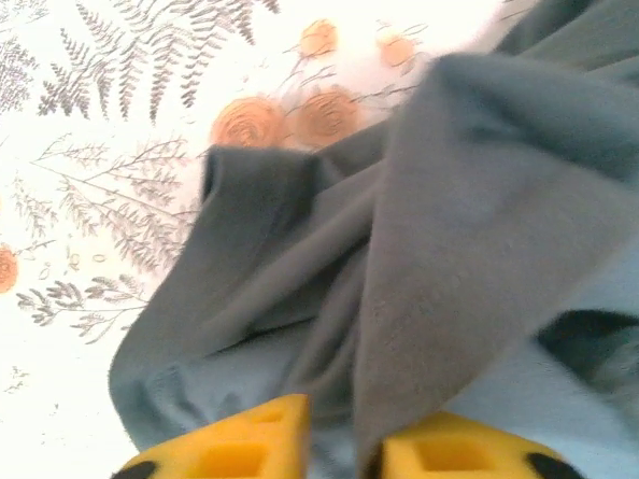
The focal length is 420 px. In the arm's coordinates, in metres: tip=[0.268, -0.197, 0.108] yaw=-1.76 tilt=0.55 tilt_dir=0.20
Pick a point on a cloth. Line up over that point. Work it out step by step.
Cloth: pixel (521, 139)
Where the gripper would land: (389, 347)
Offset right in the picture ≈ 0.042 m
Offset up in the picture ≈ 0.062 m
Picture right, in the arm's axes = (cos(yaw), sin(yaw)) = (cos(-1.76), sin(-1.76)) = (-0.188, -0.982)
Picture up, in the arm's axes = (-sin(yaw), cos(yaw)) = (0.982, -0.188)
Move = offset right · picture right + offset up · picture up = 0.042 · (-0.188, -0.982) + 0.062 · (0.982, -0.188) = (0.053, -0.053) m
Goal = tip + move = (0.268, -0.197) + (0.053, -0.053) = (0.321, -0.250) m
Distance to move = √(0.053² + (-0.053)²) = 0.075 m
Lined up before the move (within 0.02 m)? 0.075 ≥ 0.02, so no
